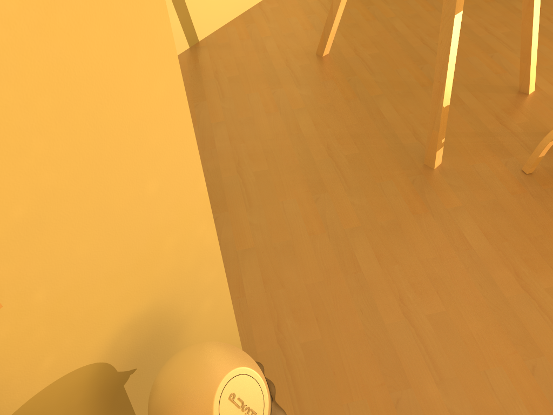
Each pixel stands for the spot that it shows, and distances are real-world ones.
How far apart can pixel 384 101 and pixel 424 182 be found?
583 mm

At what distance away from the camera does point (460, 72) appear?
242 centimetres

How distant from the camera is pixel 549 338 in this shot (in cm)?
137

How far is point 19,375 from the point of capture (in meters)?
0.71

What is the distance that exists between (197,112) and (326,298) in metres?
1.21

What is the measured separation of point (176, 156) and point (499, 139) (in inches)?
64.5

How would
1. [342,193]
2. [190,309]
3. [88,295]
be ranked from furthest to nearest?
[342,193], [190,309], [88,295]

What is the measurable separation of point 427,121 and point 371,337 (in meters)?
1.14

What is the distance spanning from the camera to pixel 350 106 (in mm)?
2264

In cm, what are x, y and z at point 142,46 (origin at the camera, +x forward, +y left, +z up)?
(68, 19, 23)

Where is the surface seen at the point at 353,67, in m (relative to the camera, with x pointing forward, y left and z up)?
(2.52, -0.41, 0.74)

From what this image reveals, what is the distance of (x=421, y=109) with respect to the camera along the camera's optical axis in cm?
221

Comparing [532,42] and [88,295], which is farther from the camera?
[532,42]

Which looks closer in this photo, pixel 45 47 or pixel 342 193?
pixel 45 47

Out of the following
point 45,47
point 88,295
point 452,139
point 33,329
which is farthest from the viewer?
point 452,139

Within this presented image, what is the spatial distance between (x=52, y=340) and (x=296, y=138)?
153 cm

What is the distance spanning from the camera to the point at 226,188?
6.24 feet

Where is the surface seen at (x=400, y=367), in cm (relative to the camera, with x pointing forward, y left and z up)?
(133, -35, -44)

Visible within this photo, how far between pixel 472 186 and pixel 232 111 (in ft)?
3.71

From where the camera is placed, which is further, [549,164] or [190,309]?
[549,164]

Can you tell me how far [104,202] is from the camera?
0.73 m

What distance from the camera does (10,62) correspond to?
0.53 meters

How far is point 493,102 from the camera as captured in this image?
7.26 ft
